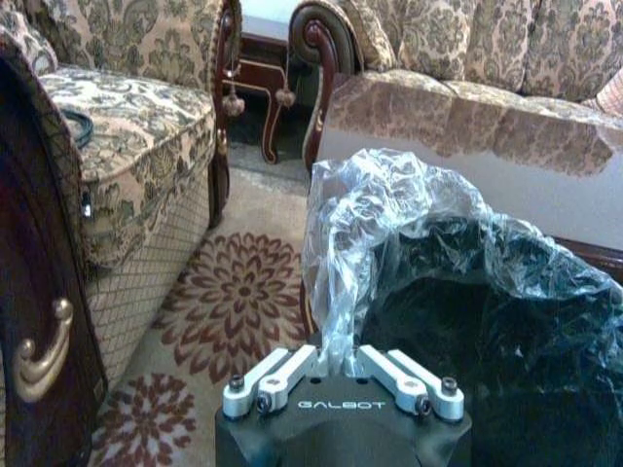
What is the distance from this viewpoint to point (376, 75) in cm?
151.1

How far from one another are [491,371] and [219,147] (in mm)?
1092

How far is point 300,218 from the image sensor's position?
4.848 feet

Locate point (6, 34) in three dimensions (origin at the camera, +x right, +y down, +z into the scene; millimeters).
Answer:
(-344, -164, 350)

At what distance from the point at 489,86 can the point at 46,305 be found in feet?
7.326

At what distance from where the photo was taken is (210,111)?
92.1 centimetres

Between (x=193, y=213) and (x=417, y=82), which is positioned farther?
(x=417, y=82)

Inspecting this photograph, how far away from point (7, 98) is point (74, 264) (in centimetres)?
23.9

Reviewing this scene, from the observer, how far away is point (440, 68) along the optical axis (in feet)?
5.965

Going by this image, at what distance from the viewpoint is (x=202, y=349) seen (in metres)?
0.897

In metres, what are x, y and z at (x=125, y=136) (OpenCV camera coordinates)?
(-0.404, -0.152, 0.661)

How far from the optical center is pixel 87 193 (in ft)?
1.810

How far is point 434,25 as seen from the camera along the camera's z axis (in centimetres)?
177.5

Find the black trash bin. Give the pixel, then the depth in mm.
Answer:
(487,302), 240 mm

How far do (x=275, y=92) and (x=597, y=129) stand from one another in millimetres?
1334

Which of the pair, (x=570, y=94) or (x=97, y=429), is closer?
(x=97, y=429)

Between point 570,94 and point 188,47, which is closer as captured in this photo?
point 188,47

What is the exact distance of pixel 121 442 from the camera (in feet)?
2.281
